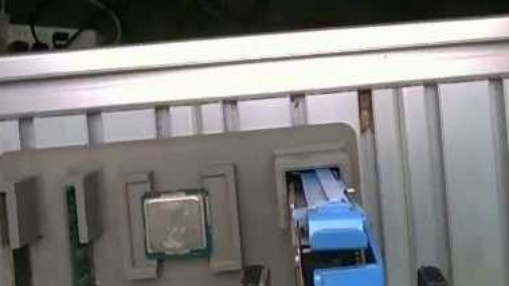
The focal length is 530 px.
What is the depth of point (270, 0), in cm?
114.0
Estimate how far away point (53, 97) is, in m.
0.308
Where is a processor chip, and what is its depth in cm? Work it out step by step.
Pixel: (176, 215)
Edges: (175, 192), (178, 255)
Size in the image = √((178 - 175)² + (255 - 192)²) = 63 px
Physical size ≈ 3.5 cm
Distance from the camera = focal length × physical size / size in the image = 530 × 3.5 / 63 = 29.4 cm
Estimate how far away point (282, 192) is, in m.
0.274
